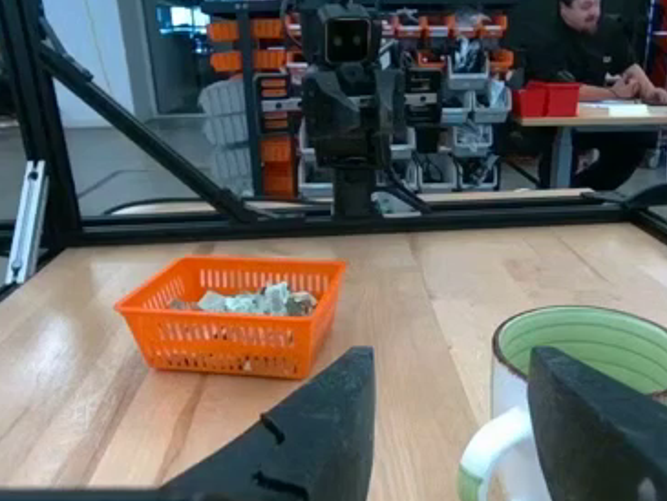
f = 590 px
Prompt: How big is the depth gap between the spot at (481, 117) and the spot at (81, 408) (m)? Number only.
Response: 1.750

Prompt: Does the spot at (582, 456) appear deeper in the image than the spot at (258, 75)?
Response: no

Prompt: Would you say the spot at (591, 28) or the spot at (444, 269) is farther from the camera?
Response: spot at (591, 28)

